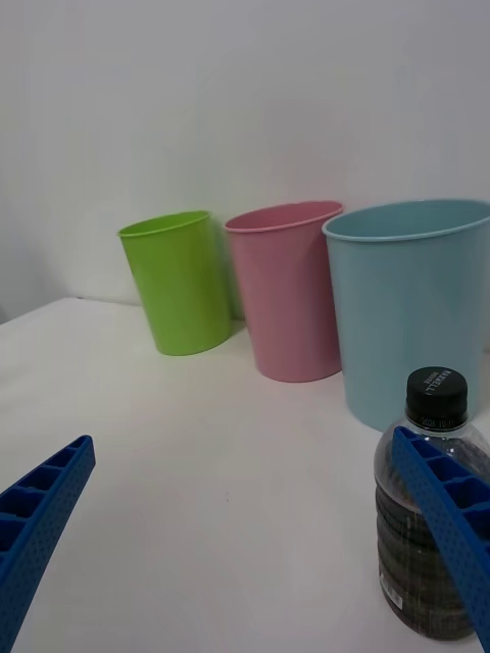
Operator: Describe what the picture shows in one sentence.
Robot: Three open bins in green, pink and light blue stand in a row on a white surface against a pale wall, with a black-capped bottle in front of the light blue one and blue gripper fingers at the edges.
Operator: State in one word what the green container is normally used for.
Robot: Trash
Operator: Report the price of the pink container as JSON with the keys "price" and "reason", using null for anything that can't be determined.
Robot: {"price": null, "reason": "The price can't be determined from the photo."}
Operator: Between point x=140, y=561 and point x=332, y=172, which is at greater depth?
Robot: point x=332, y=172
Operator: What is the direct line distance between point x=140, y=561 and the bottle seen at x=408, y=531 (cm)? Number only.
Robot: 24.2
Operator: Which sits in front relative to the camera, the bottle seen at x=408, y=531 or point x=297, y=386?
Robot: bottle seen at x=408, y=531
